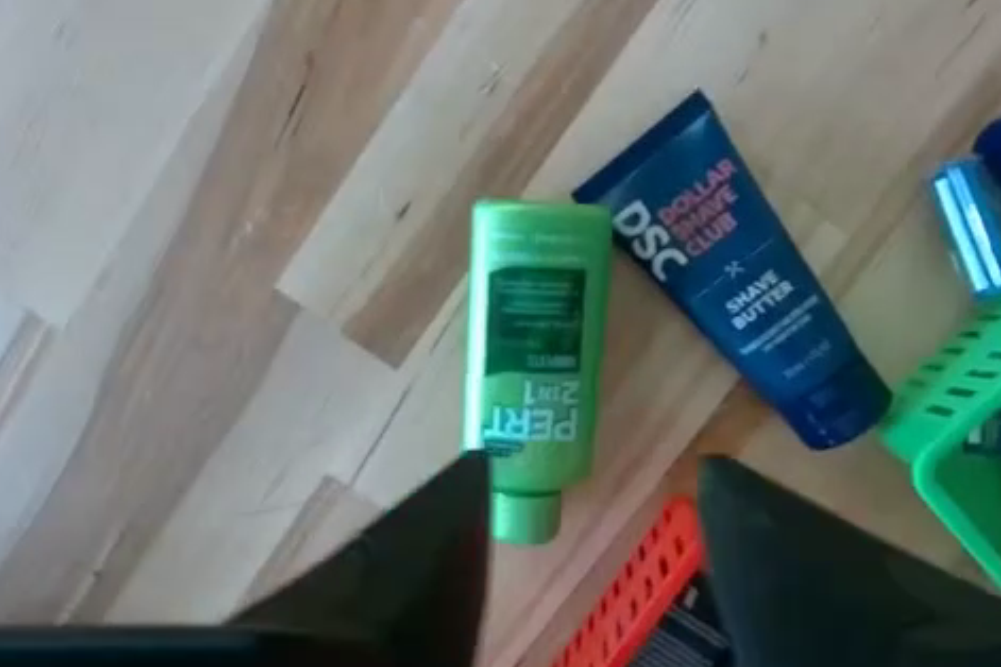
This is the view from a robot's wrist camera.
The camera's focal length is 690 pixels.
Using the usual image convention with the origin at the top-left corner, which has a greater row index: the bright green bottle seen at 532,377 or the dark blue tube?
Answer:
The bright green bottle.
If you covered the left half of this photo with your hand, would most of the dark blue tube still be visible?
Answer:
Yes.
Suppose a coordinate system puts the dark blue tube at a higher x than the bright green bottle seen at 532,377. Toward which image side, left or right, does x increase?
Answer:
Right.
